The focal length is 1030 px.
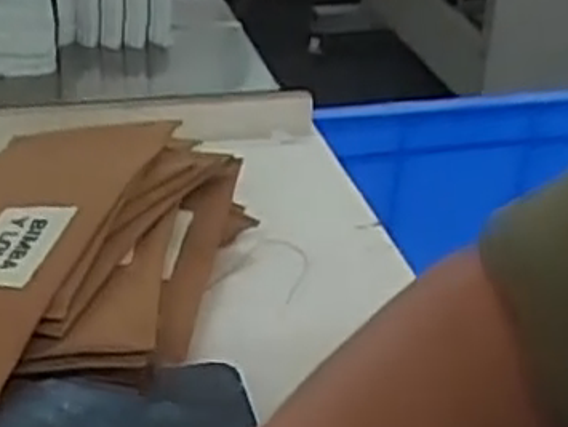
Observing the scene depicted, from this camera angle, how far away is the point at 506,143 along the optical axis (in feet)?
2.79

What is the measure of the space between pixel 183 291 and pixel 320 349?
73 millimetres

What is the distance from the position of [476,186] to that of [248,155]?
0.933 feet

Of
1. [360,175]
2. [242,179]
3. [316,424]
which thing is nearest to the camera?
[316,424]

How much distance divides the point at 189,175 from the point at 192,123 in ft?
0.43

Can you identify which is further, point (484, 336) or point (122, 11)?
point (122, 11)

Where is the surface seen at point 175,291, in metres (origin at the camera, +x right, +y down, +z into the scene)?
(-0.053, 0.038, 0.497)

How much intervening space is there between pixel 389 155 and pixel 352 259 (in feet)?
0.93

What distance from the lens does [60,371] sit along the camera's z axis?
42.5 cm

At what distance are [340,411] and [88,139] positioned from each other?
0.953ft

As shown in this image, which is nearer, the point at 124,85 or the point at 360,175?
the point at 360,175

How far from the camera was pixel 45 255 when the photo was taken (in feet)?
1.52

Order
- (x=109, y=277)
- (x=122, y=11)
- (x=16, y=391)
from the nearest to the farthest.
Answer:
1. (x=16, y=391)
2. (x=109, y=277)
3. (x=122, y=11)

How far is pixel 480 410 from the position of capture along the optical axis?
0.34 m

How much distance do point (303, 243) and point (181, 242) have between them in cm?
7.4

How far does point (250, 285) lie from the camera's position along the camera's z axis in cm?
52.8

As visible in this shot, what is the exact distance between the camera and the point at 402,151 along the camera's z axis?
82.6cm

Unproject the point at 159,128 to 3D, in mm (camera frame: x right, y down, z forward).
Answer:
(-70, -48, 575)

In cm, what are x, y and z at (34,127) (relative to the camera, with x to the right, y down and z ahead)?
(-16.1, -5.6, 65.1)

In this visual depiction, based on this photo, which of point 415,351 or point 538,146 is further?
point 538,146

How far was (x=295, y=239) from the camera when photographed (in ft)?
1.85

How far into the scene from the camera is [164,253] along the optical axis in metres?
0.50

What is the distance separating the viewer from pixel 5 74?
1568 millimetres
